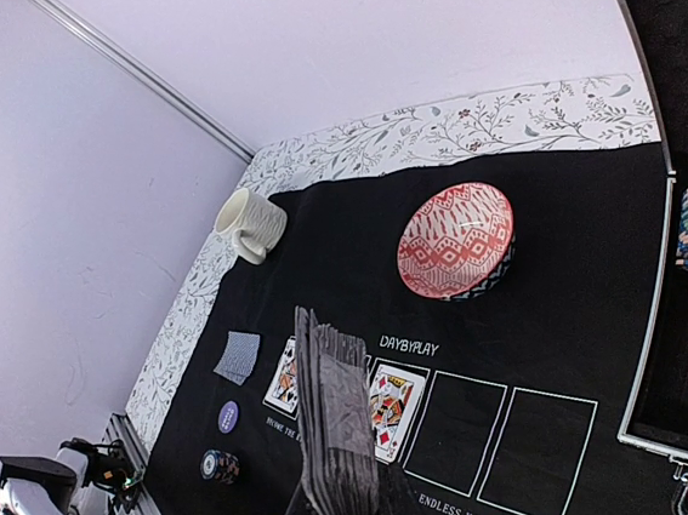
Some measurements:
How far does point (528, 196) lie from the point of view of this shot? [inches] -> 15.0 inches
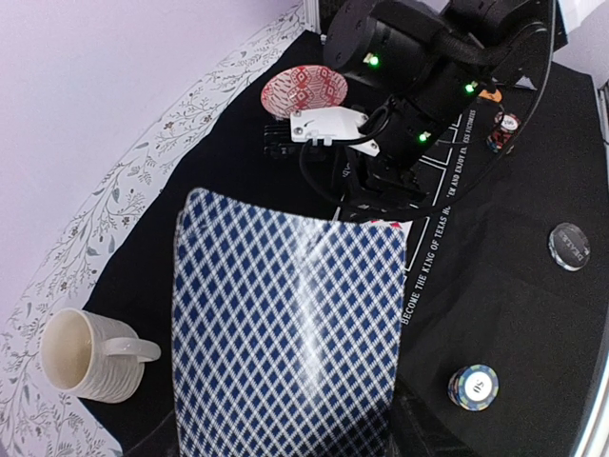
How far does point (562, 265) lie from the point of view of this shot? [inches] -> 11.5 inches
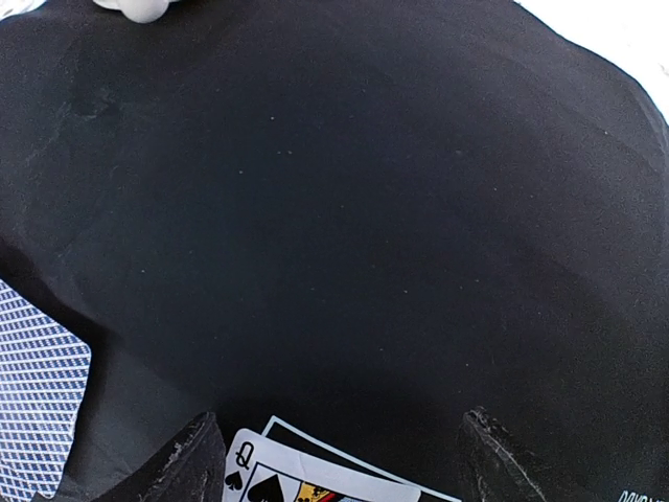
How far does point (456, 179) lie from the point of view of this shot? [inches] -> 4.9 inches
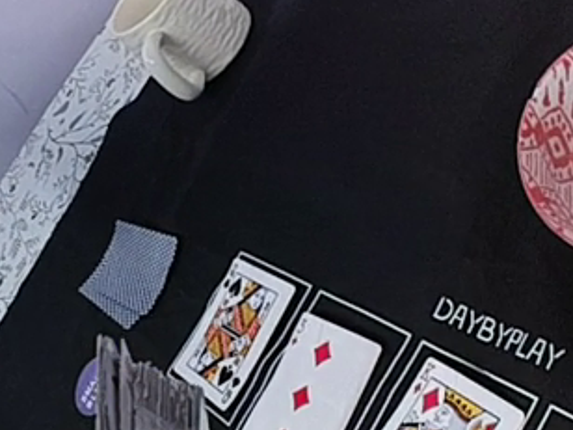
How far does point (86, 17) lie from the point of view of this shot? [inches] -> 32.3 inches
